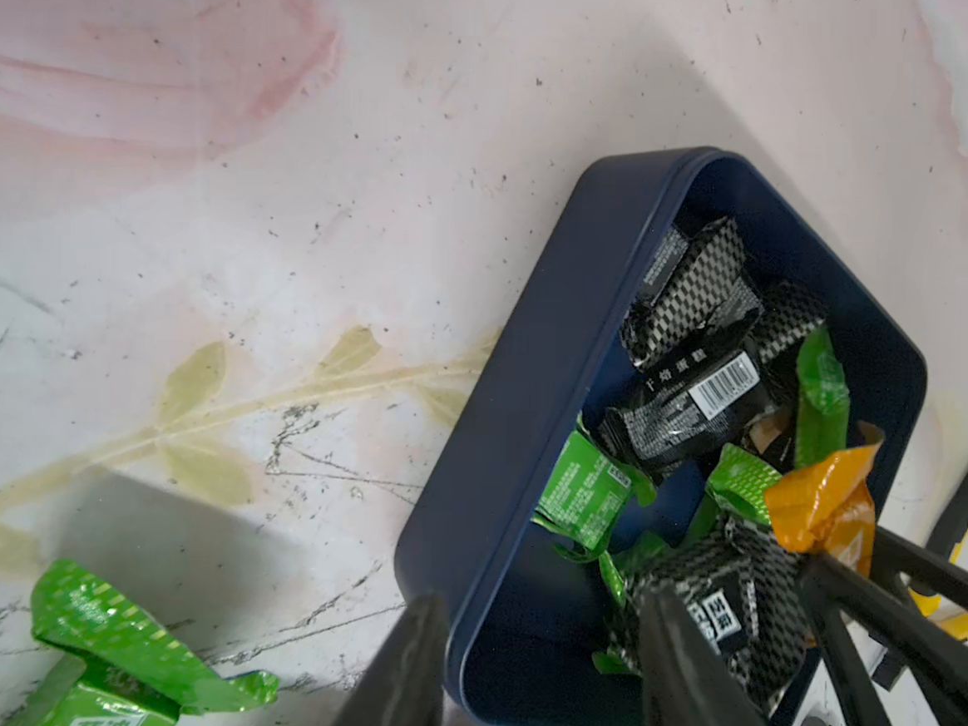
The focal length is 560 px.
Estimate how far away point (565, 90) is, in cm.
21.3
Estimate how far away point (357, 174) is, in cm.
18.0
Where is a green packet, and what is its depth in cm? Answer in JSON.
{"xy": [591, 486], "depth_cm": 22.0}
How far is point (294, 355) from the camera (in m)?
0.179
